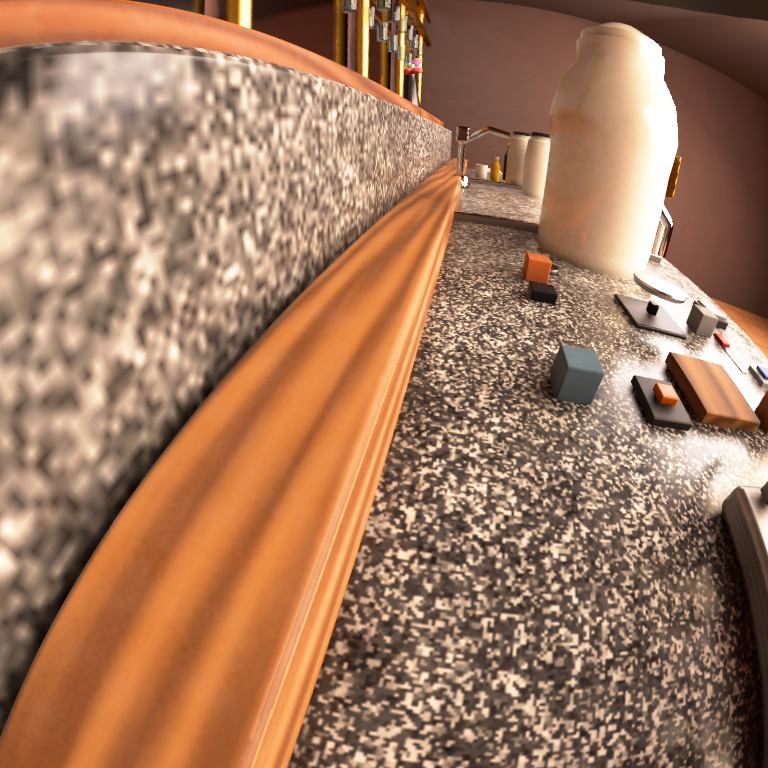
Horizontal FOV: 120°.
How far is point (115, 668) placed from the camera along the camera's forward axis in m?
0.103

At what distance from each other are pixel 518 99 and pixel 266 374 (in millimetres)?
4397

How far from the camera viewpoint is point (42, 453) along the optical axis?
137mm

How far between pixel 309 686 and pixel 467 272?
714 mm

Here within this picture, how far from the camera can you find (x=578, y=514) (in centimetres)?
28.0

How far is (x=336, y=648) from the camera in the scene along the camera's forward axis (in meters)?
0.199

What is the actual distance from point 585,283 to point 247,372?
2.423 feet

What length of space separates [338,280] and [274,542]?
1.098ft

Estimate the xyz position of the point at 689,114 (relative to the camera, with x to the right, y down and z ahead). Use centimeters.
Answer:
(356.5, -314.5, 232.9)

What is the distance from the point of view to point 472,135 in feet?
4.549

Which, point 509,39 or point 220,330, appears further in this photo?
point 509,39

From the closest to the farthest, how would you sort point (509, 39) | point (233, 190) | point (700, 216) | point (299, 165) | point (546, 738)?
point (546, 738) → point (233, 190) → point (299, 165) → point (509, 39) → point (700, 216)

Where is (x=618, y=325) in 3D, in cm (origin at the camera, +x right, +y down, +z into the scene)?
(42.5, -10.6, 56.3)

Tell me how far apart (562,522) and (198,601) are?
280 millimetres

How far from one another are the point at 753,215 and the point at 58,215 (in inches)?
238.75

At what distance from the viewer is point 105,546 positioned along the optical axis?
0.507 feet

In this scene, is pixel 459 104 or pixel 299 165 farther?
pixel 459 104

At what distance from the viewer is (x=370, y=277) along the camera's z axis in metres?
0.441

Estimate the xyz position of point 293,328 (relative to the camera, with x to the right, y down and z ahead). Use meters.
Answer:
(-0.087, -0.053, 0.341)

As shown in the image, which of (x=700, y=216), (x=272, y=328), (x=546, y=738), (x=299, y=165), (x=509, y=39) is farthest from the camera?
(x=700, y=216)

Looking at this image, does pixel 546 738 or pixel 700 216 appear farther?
pixel 700 216

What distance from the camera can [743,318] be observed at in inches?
125.07

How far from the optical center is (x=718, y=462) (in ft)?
1.015
